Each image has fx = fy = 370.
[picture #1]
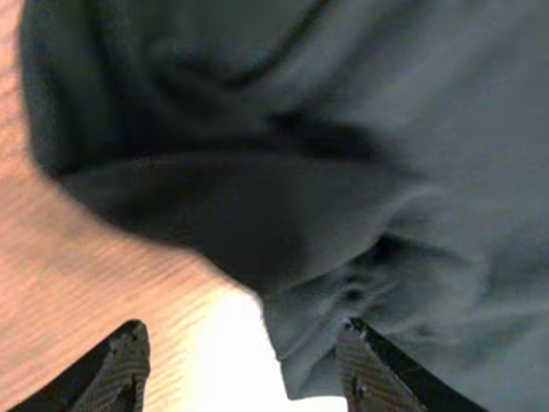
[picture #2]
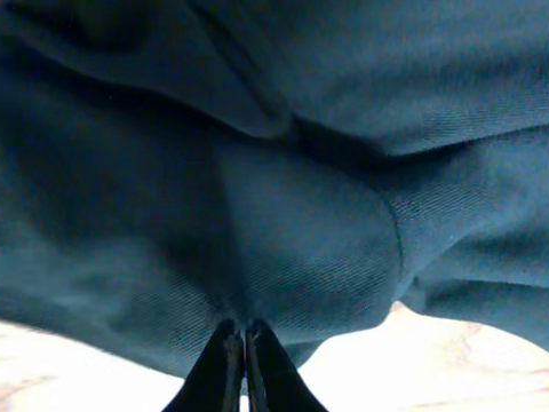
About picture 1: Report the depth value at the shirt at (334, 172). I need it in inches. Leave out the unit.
6.1
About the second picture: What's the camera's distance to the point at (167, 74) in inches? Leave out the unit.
4.1
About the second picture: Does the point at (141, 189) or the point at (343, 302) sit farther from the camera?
point at (343, 302)
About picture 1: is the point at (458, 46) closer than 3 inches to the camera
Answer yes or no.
No
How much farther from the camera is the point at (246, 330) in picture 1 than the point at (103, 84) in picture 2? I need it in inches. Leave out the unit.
2.8
